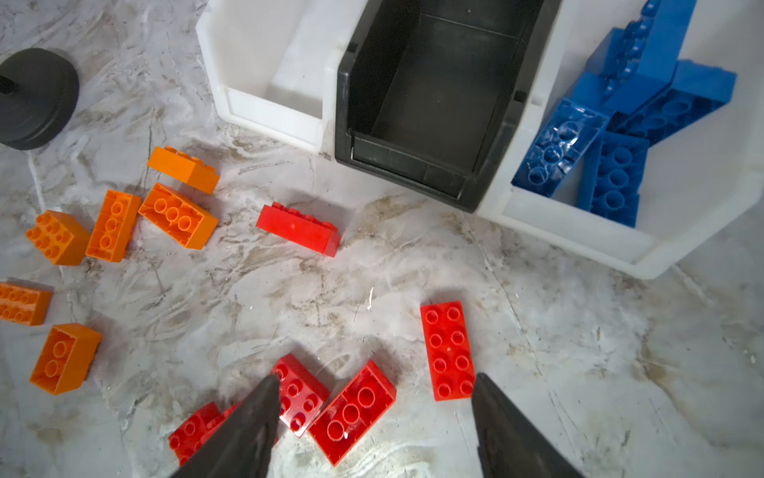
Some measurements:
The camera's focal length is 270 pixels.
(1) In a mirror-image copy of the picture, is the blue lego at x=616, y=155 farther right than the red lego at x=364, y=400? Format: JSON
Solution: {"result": "no"}
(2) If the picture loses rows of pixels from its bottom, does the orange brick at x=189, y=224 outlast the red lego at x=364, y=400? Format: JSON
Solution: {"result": "yes"}
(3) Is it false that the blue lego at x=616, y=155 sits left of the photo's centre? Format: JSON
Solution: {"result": "yes"}
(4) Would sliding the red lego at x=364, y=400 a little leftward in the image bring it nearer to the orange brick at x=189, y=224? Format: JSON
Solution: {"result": "yes"}
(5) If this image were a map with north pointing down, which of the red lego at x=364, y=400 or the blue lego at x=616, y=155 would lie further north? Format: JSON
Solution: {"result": "the red lego"}
